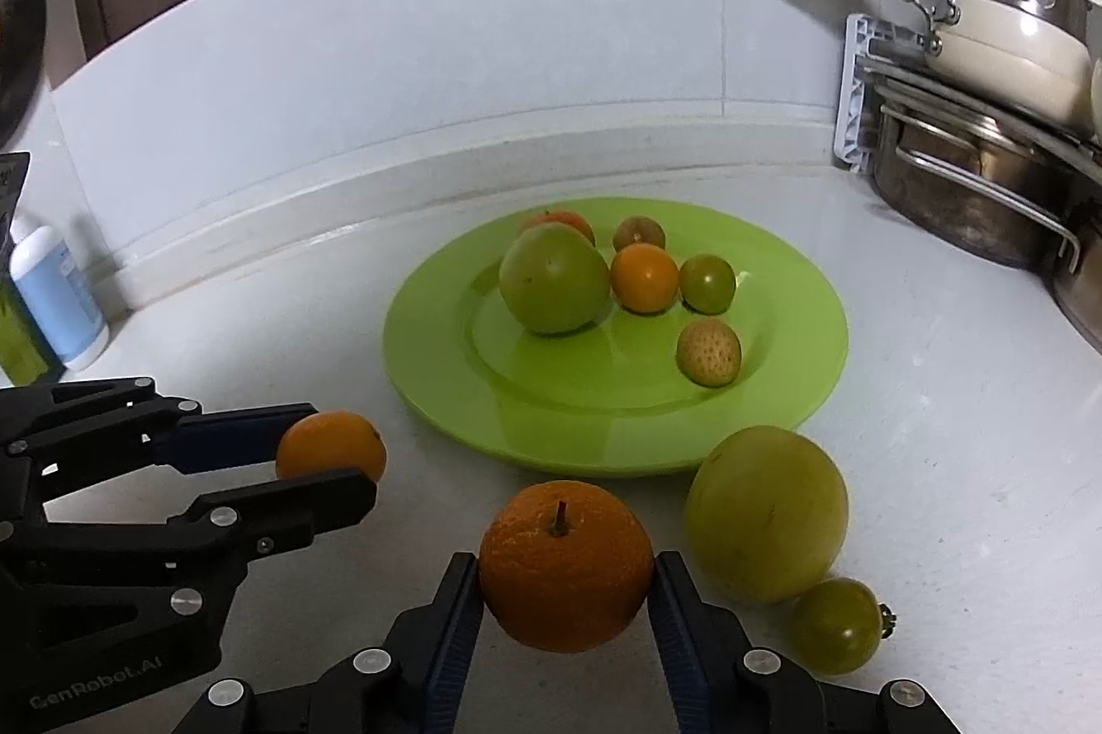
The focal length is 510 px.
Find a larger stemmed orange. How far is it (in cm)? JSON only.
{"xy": [566, 576], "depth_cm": 10.0}
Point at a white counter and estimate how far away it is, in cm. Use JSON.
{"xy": [971, 520], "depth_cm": 15.1}
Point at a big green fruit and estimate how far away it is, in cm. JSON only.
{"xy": [765, 511], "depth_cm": 11.9}
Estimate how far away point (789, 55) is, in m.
0.342
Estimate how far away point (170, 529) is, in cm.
8.4
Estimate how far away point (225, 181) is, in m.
0.318
